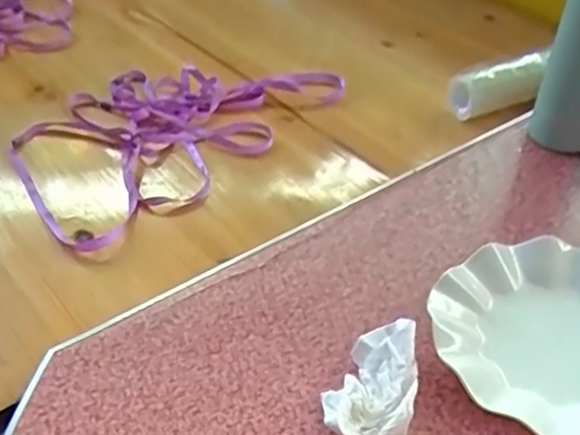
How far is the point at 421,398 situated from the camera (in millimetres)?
451

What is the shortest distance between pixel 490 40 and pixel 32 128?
1.995 ft

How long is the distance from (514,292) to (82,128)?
1.702 ft

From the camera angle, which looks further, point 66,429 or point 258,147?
point 258,147

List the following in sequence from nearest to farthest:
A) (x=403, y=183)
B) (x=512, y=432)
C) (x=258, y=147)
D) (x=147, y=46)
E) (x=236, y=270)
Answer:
(x=512, y=432), (x=236, y=270), (x=403, y=183), (x=258, y=147), (x=147, y=46)

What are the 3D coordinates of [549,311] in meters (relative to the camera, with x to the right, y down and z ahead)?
(0.195, 0.073, 0.505)

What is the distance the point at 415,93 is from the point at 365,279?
18.83 inches

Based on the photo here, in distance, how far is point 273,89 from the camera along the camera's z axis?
790 millimetres

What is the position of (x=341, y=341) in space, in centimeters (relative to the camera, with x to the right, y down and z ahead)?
(3.9, 9.6, 49.1)

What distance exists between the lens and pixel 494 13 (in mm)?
924

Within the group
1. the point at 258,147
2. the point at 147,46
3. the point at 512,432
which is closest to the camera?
the point at 512,432

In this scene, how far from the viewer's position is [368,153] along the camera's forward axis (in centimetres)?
75.0

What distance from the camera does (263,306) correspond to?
0.52 m

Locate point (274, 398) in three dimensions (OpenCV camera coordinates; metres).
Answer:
(-0.011, 0.130, 0.453)

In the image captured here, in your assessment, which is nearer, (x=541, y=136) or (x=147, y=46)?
(x=541, y=136)

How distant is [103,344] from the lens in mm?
491

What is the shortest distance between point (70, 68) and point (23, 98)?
93 millimetres

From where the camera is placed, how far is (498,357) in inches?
18.74

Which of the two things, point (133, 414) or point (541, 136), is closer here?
point (133, 414)

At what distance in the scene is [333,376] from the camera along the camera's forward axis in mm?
468

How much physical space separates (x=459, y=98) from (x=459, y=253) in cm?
24.3

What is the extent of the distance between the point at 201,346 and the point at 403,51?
0.57 m

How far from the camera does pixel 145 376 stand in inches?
18.33
